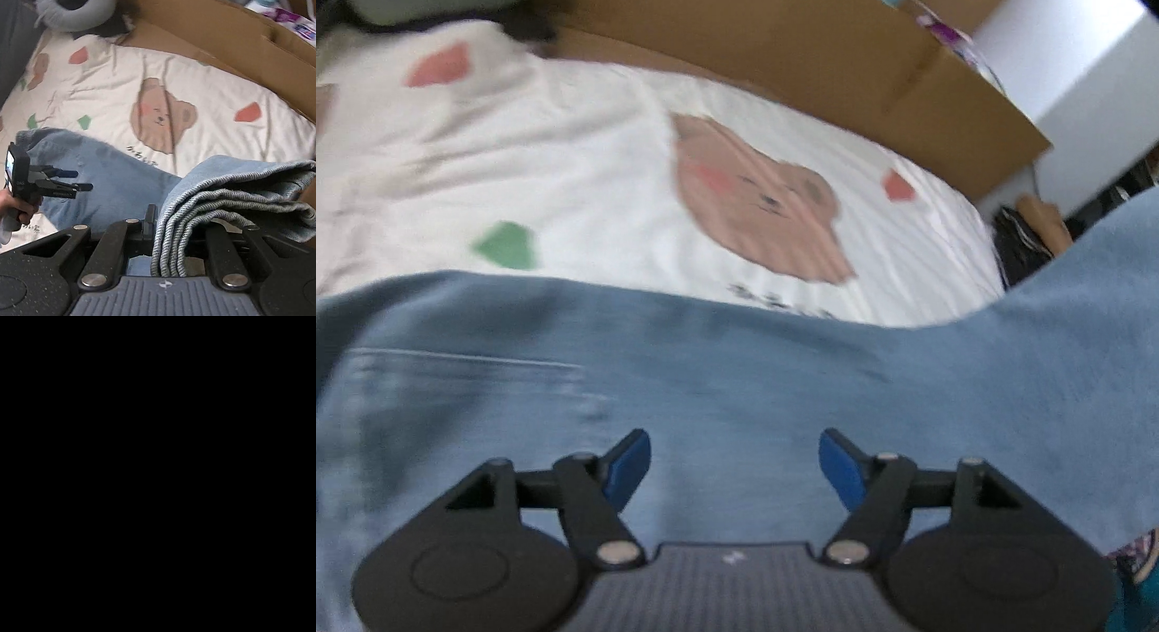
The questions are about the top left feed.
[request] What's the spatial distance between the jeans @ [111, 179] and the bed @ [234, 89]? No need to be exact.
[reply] 43 centimeters
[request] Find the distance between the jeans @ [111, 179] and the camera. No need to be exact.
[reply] 63 centimeters
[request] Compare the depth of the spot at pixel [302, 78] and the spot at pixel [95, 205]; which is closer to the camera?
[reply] the spot at pixel [302, 78]
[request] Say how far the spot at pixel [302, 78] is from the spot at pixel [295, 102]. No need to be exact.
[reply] 12 centimeters
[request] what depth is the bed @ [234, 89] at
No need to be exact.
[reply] 65 centimeters
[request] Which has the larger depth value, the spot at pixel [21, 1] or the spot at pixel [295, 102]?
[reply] the spot at pixel [21, 1]
